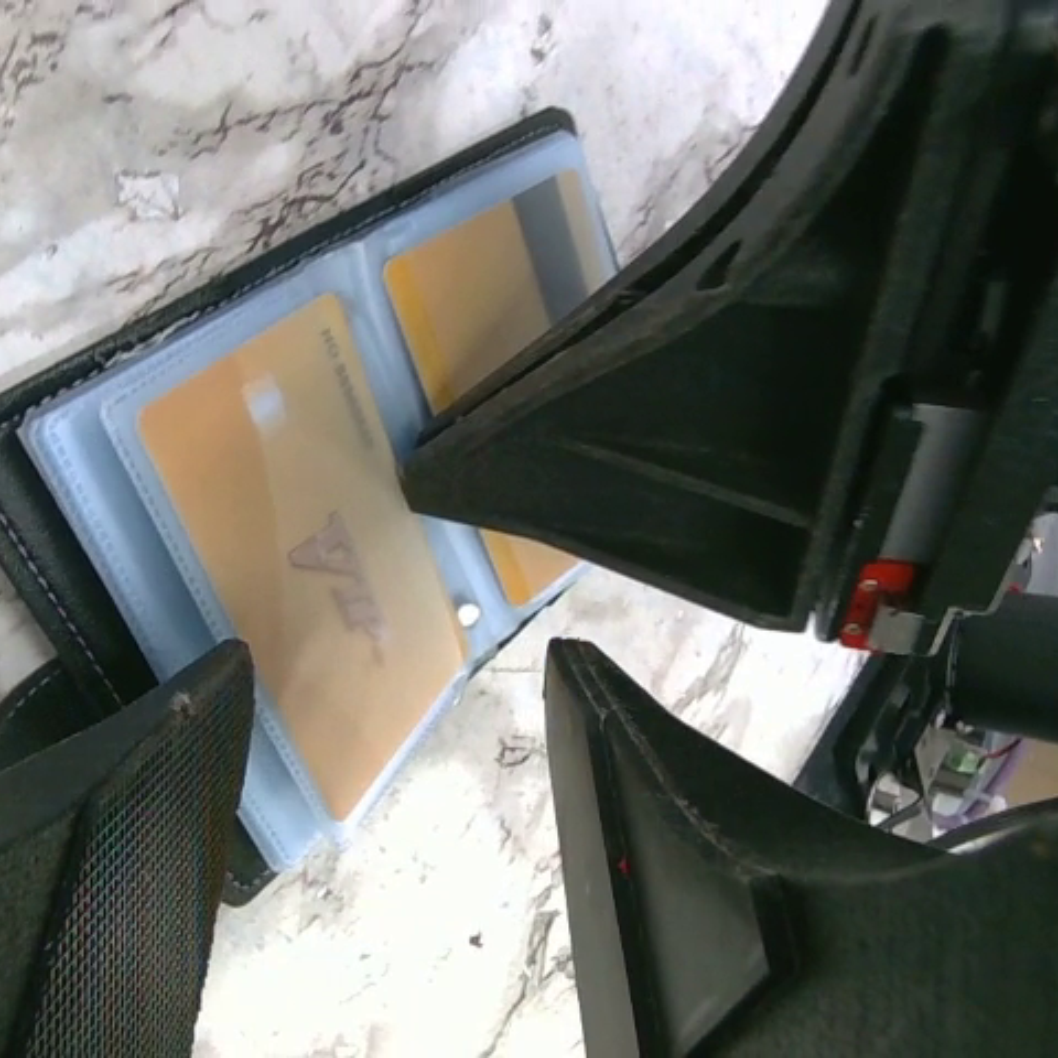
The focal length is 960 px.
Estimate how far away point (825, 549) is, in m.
0.155
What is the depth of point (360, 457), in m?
0.185
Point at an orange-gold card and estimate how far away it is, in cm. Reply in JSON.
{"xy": [263, 430], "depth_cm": 16.8}
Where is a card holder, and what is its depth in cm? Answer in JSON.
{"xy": [109, 523], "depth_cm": 15.0}
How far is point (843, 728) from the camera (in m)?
0.376
